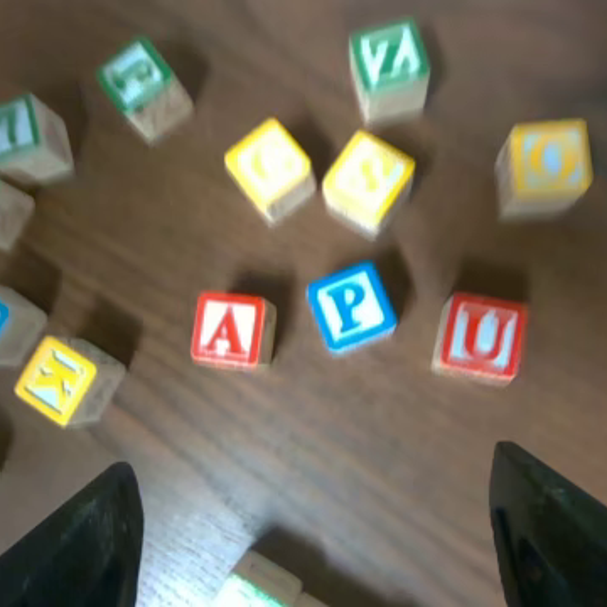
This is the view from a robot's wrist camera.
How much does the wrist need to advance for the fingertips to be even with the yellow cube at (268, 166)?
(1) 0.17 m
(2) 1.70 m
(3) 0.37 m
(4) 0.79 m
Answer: (1) 0.17 m
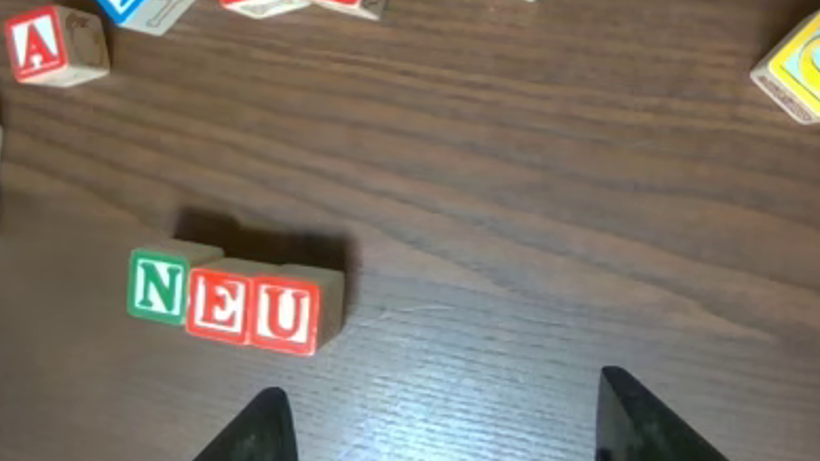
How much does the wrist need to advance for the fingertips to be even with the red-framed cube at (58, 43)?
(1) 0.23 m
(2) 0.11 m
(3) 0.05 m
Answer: (1) 0.23 m
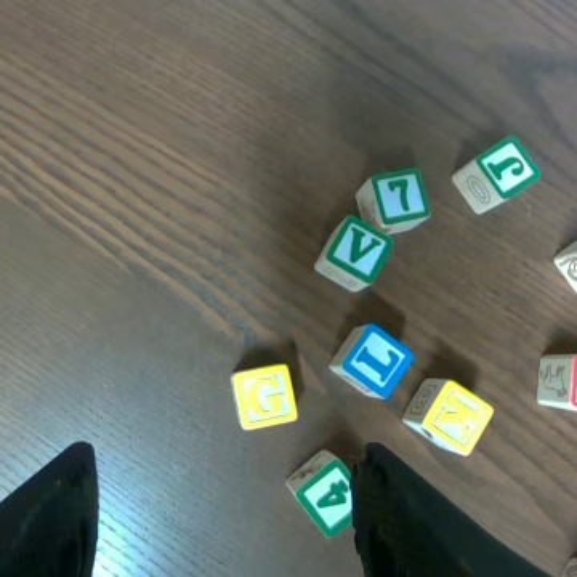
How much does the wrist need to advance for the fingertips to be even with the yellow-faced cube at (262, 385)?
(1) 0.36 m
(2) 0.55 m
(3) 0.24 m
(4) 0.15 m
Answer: (4) 0.15 m
